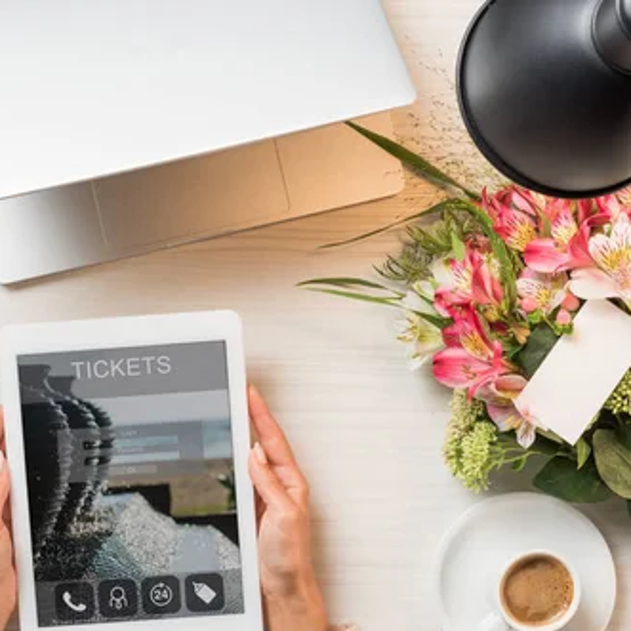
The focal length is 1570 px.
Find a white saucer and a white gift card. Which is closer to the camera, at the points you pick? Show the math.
White saucer: at (487, 563), depth: about 112.0 cm
White gift card: at (584, 368), depth: about 101.3 cm
Comparison: 101.3 < 112.0
Closer to the camera: white gift card
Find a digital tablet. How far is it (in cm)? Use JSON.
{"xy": [130, 488], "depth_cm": 111.5}
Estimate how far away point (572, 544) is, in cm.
111.7
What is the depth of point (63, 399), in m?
1.111
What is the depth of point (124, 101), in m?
0.985
